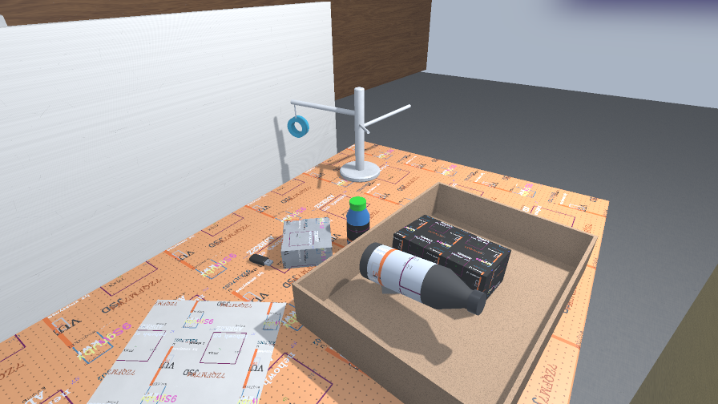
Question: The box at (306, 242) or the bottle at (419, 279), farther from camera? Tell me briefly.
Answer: The box is more distant.

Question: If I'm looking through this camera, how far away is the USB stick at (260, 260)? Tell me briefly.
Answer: Looks like 66.7 centimetres.

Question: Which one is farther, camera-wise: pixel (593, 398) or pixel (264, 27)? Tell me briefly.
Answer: The farther one is pixel (593, 398).

